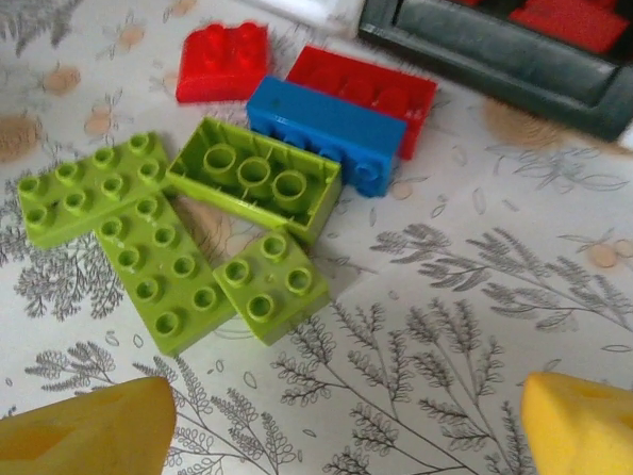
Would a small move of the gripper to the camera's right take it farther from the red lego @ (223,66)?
Yes
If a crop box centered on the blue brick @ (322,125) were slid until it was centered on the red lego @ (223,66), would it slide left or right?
Left
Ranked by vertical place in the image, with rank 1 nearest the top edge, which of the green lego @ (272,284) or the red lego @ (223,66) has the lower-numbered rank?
The red lego
